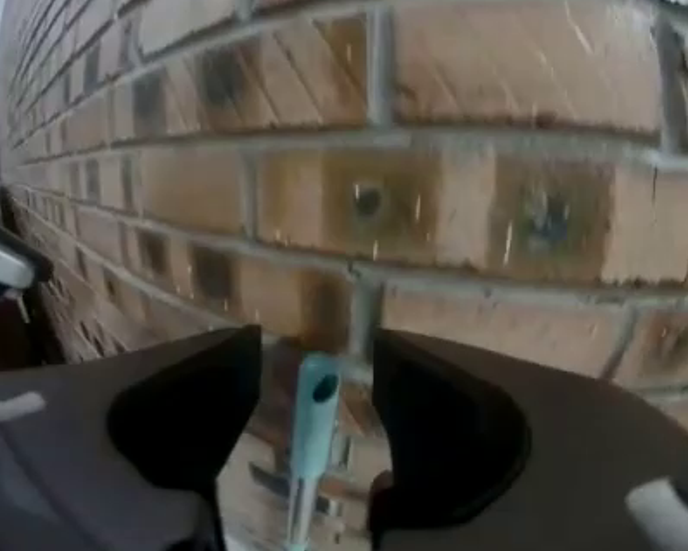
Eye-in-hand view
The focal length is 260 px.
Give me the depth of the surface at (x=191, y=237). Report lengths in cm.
16.0 centimetres

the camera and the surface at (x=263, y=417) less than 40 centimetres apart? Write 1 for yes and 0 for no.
1

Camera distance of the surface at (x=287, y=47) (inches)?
3.5 inches

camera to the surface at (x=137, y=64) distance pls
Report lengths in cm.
11.9 centimetres

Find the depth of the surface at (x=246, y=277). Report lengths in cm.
15.3 centimetres

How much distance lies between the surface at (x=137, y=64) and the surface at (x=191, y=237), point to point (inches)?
5.7 inches

